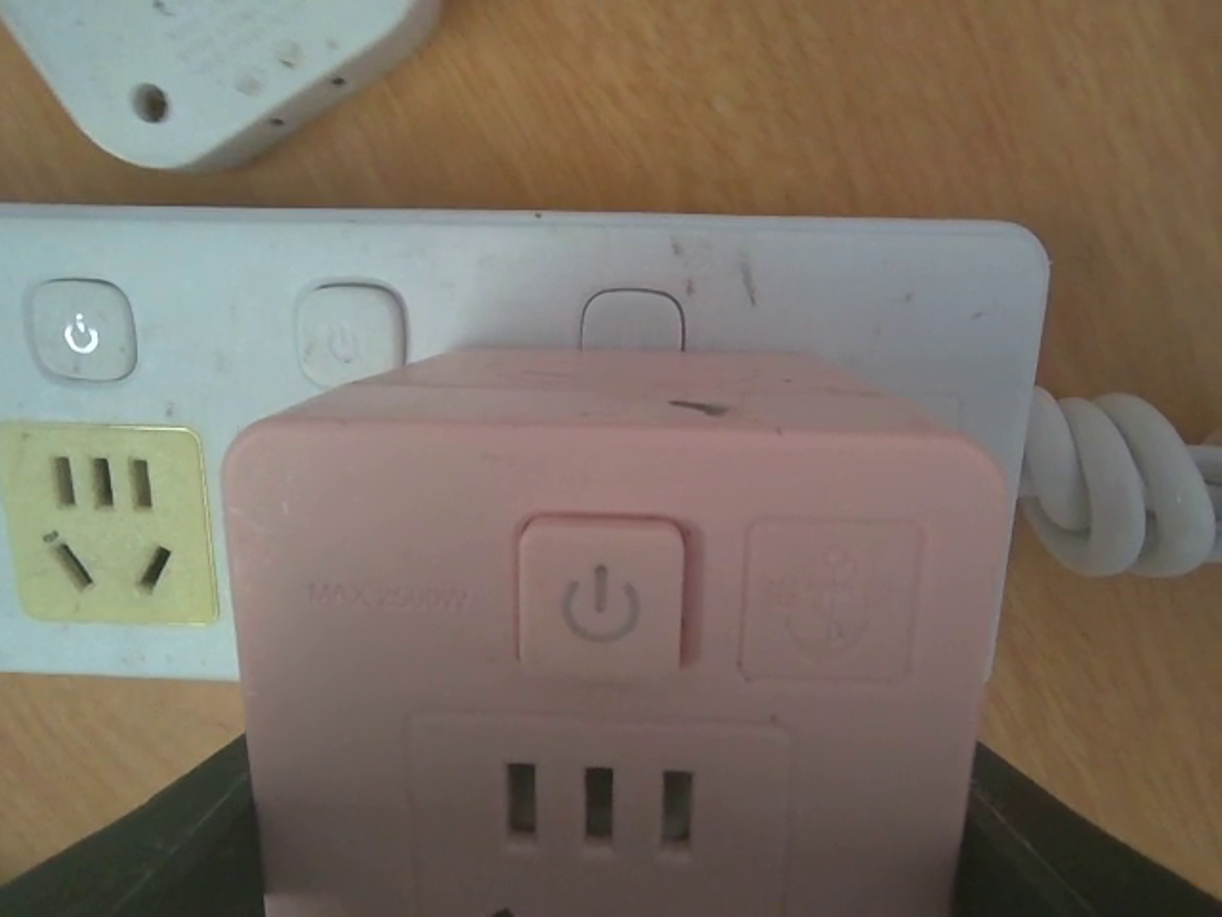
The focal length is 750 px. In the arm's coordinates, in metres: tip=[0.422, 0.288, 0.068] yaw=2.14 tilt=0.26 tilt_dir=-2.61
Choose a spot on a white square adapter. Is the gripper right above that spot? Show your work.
White square adapter: pixel (176, 85)
Going straight down, the gripper lands at: (610, 719)
Gap right in the image ≈ -0.068 m
Gap up in the image ≈ 0.086 m
Image right, in the arm's axes = (cos(yaw), sin(yaw)) = (cos(2.14), sin(2.14)) = (-0.539, 0.842)
Image up, in the arm's axes = (-sin(yaw), cos(yaw)) = (-0.842, -0.539)
Move = gap right * image right + gap up * image up = -0.068 * (-0.539, 0.842) + 0.086 * (-0.842, -0.539) = (-0.036, -0.104) m
New position = tip + move = (0.422, 0.288) + (-0.036, -0.104) = (0.386, 0.184) m
Distance to move = sqrt((-0.036)^2 + (-0.104)^2) = 0.110 m
Lined up (within 0.02 m)? 0.110 >= 0.02, so no
